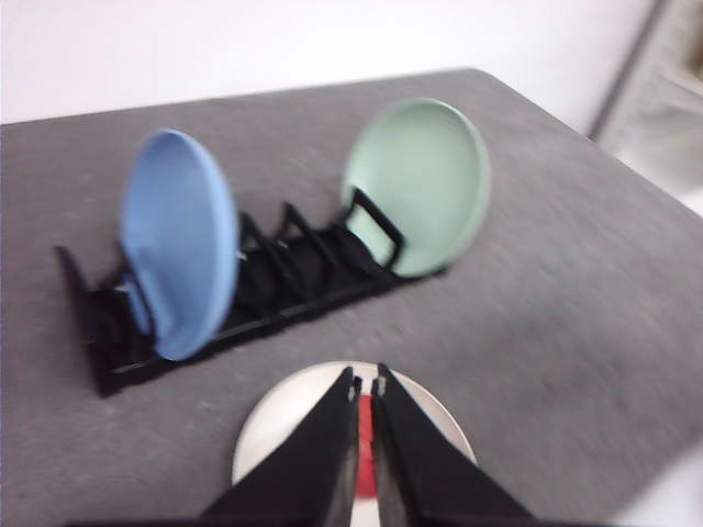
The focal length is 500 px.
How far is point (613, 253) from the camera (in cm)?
73.3
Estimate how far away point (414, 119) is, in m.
0.590
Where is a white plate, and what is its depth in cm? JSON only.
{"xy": [281, 408], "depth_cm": 44.6}
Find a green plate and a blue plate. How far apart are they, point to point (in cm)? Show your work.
Green plate: at (419, 159), depth ≈ 59.6 cm
Blue plate: at (179, 235), depth ≈ 48.0 cm
Difference in the image plane ≈ 26.1 cm
Depth difference = 59.6 - 48.0 = 11.6 cm
Straight-line distance = √(difference in the image plane² + depth difference²) = √(26.1² + 11.6²) = 28.6 cm
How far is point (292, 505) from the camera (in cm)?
7.0
